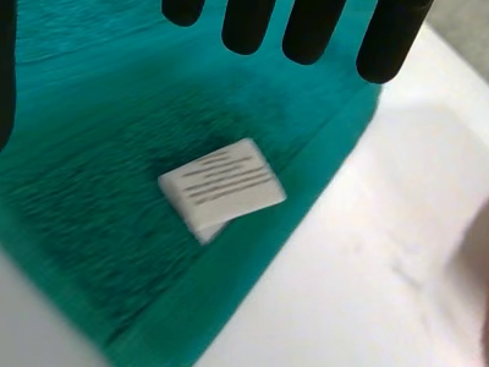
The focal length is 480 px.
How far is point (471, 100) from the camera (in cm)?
41.2
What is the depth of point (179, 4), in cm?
14.4
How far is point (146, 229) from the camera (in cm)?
14.4
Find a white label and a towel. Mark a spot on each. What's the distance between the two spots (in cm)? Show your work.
White label: at (223, 185), depth ≈ 16.9 cm
Towel: at (124, 136), depth ≈ 16.2 cm
Difference across the image ≈ 3.8 cm
Depth difference = 16.9 − 16.2 = 0.7 cm
Straight-line distance = √(difference across the image² + depth difference²) = √(3.8² + 0.7²) = 3.9 cm
